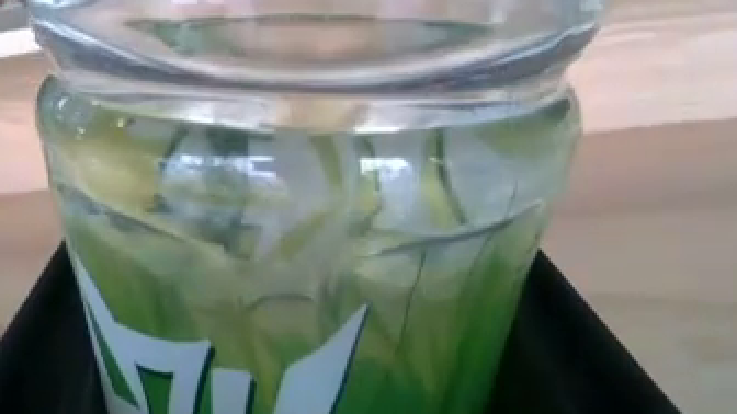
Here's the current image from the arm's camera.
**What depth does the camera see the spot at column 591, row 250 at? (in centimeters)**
I'd estimate 46.5 cm.

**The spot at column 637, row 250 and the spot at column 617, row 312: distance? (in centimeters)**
Just about 6.2 cm.

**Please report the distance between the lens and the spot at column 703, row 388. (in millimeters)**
Its depth is about 361 mm.

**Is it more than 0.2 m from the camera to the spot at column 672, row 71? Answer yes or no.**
Yes.

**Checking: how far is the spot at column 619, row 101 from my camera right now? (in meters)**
I'd say 0.592 m.

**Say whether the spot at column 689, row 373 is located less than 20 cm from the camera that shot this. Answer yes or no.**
No.

